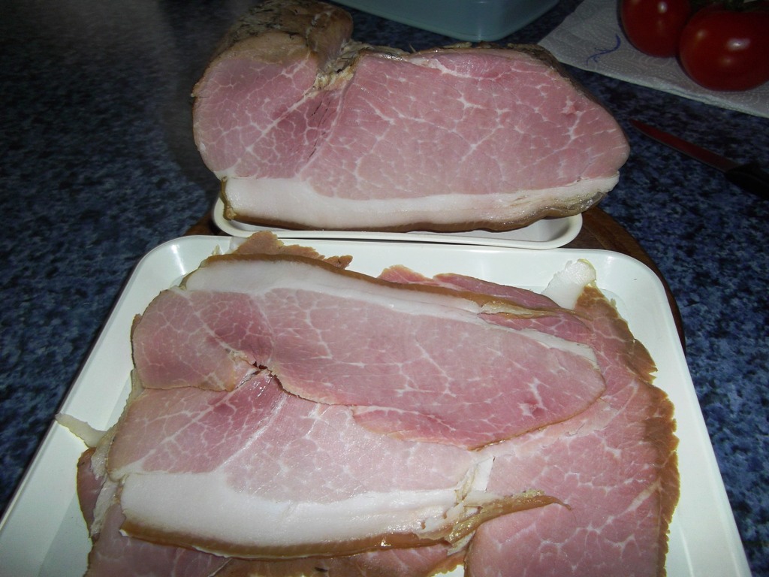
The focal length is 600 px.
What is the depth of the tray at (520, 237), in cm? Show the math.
Edge pixels: (212, 216), (579, 233)
True span ≈ 23.7 cm
Span in pixels = √((579 - 212)² + (233 - 216)²) = 367 px
Distance from the camera = focal length · true span / span in pixels = 600 · 23.7 / 367 = 38.7 cm
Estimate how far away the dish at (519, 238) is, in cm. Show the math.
Edge pixels: (212, 217), (579, 233)
True span ≈ 23.6 cm
Span in pixels = √((579 - 212)² + (233 - 217)²) = 367 px
Distance from the camera = focal length · true span / span in pixels = 600 · 23.6 / 367 = 38.6 cm
